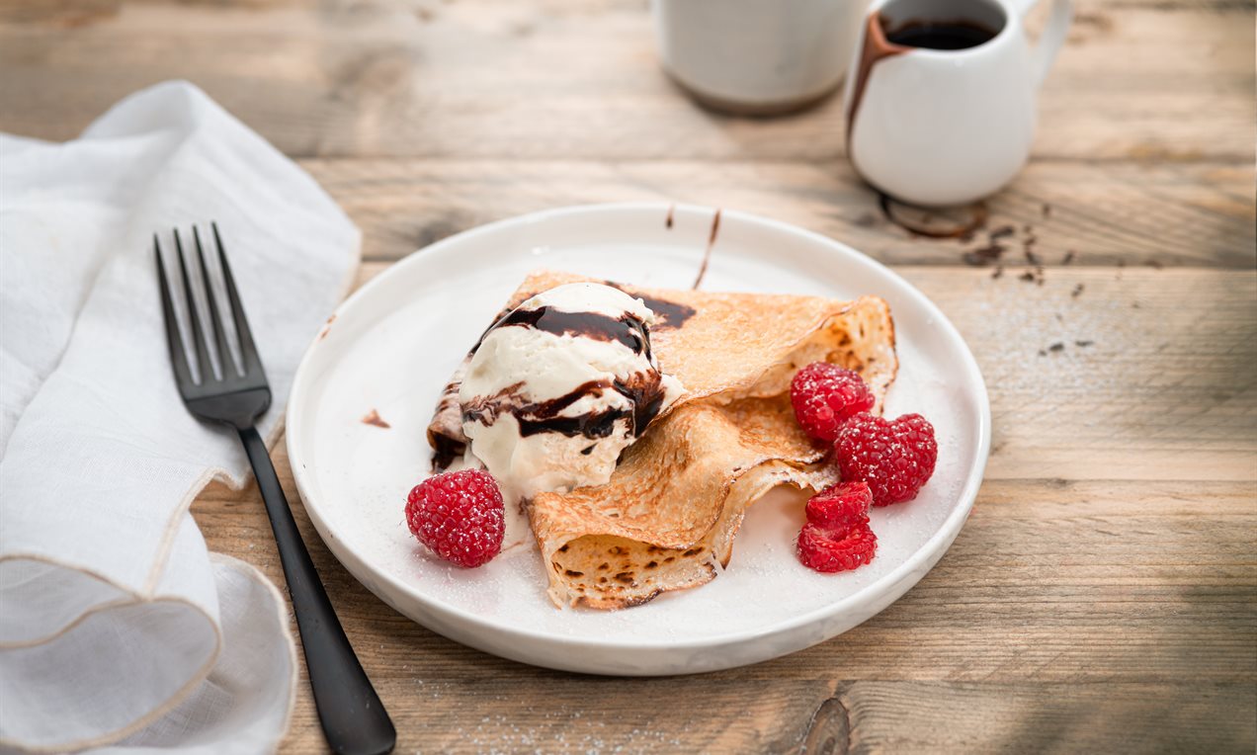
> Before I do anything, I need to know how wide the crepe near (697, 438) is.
12.7 cm.
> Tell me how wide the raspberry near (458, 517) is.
2.6 cm.
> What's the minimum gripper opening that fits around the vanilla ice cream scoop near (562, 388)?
6.6 cm.
